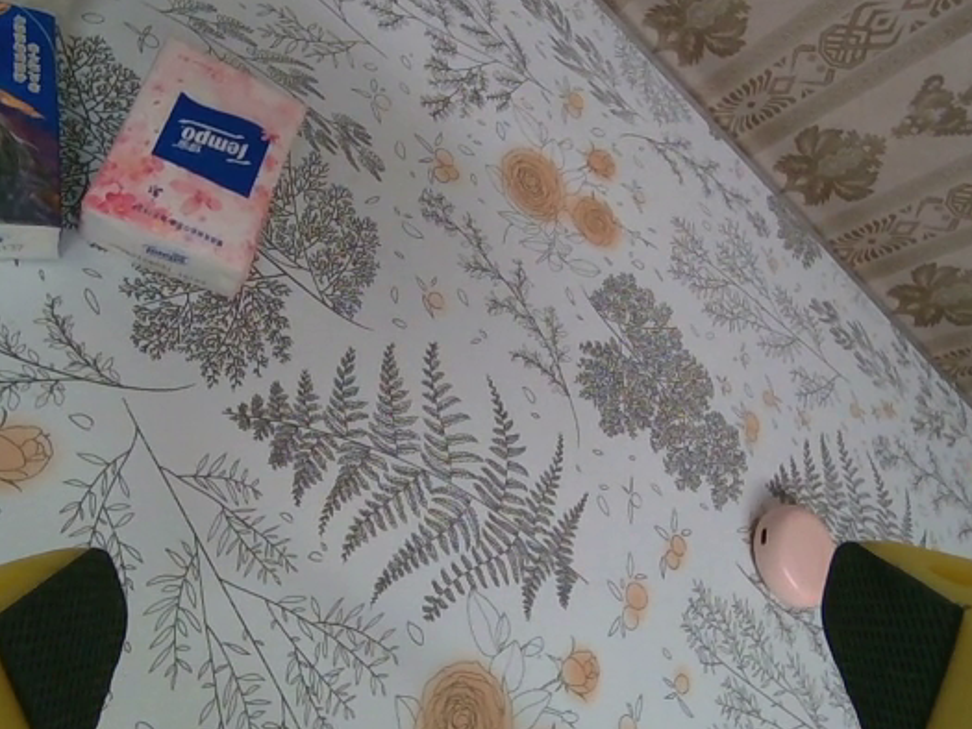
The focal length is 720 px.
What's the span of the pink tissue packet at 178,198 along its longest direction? ~7.6 cm
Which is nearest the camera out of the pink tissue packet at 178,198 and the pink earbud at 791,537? The pink tissue packet
